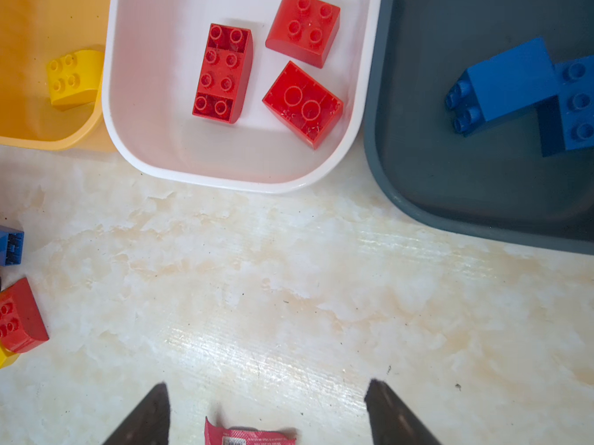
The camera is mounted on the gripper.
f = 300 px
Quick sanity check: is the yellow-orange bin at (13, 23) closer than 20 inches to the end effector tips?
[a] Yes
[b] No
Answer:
a
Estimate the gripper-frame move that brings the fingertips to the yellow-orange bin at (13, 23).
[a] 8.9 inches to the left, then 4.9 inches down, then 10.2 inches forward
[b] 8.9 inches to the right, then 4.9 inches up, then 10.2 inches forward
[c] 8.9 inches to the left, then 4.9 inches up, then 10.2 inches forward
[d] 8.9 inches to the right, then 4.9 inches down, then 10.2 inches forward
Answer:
c
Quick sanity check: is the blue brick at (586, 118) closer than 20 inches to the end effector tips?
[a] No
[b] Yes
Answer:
b
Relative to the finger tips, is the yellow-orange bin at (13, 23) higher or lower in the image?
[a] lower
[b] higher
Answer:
b
